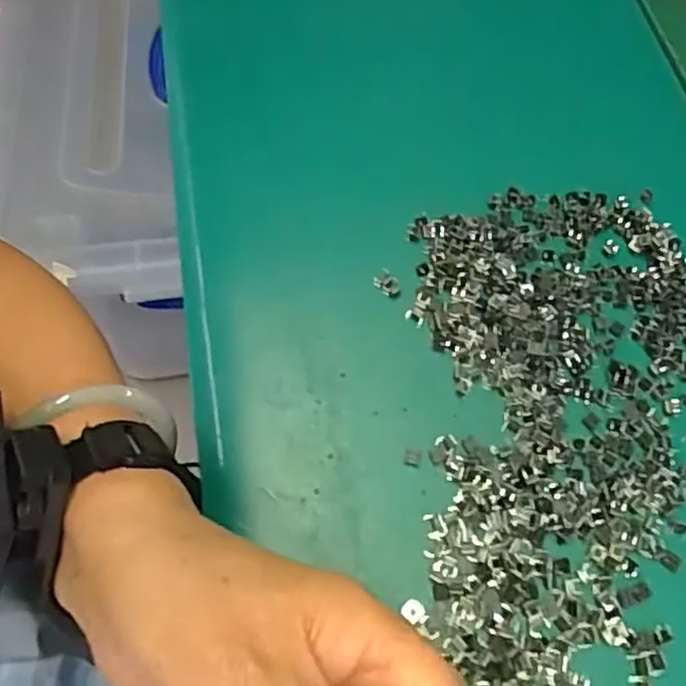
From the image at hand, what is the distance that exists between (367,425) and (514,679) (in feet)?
0.369

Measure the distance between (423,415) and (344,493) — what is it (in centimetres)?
4.7

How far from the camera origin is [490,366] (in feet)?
1.007

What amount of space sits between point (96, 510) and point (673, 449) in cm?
23.4

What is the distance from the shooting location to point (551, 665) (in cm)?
26.0

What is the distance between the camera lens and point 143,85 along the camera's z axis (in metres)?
0.858

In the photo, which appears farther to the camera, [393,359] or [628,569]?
[393,359]

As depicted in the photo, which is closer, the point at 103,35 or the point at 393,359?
the point at 393,359

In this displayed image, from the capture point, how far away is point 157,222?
0.784 m

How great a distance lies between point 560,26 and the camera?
469 mm

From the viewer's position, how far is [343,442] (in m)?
0.300

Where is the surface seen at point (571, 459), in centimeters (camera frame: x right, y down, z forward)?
(10.0, 5.1, 29.1)

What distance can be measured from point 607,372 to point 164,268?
0.542 metres

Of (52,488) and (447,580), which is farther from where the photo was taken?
(447,580)

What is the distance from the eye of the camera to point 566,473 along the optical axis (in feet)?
0.946

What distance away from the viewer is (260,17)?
0.583m

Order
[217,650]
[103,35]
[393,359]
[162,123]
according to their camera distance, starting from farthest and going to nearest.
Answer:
[103,35]
[162,123]
[393,359]
[217,650]

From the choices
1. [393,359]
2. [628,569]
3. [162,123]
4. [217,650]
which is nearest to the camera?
[217,650]

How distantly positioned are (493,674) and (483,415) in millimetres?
100

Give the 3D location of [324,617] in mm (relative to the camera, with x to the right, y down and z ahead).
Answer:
(-4, 81, 210)

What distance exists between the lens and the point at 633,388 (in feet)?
0.987

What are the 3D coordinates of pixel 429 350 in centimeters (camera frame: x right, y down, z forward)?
(4.1, 0.3, 31.4)

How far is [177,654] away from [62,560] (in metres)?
0.069
